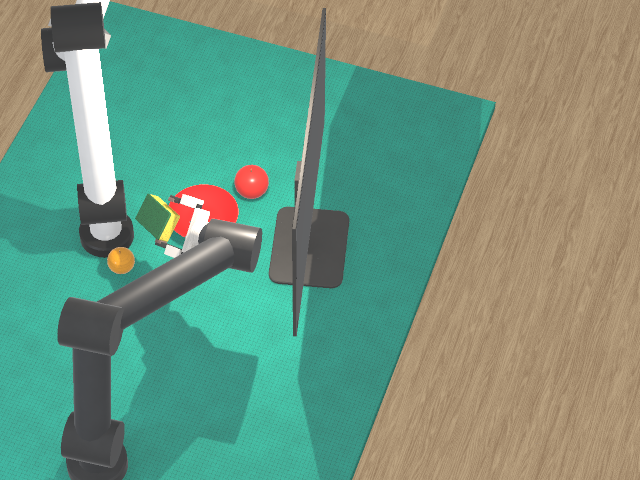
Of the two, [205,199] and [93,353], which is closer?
[93,353]

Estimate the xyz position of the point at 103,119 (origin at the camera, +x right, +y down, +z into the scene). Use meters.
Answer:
(-0.464, -0.258, 3.844)

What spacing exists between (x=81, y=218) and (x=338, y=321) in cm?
62.1

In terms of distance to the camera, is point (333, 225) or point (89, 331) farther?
point (333, 225)

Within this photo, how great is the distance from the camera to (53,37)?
11.925 ft

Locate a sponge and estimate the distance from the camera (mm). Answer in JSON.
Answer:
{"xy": [157, 217], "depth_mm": 3960}

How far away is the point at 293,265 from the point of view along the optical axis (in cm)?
368.2

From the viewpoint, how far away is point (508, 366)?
15.753 ft

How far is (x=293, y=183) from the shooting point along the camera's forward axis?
426.3 centimetres

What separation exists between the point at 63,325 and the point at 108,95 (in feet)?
3.56

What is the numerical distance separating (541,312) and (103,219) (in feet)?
4.66

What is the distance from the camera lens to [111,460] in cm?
367.8

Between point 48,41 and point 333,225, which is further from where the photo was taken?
point 333,225

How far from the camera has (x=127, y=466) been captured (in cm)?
378.7

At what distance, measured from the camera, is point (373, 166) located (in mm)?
4296

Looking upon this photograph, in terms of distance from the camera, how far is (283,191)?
424.9cm

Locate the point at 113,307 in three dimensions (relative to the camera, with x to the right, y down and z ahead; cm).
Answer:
(-40.3, 13.2, 349.6)

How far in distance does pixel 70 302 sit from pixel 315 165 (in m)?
0.78
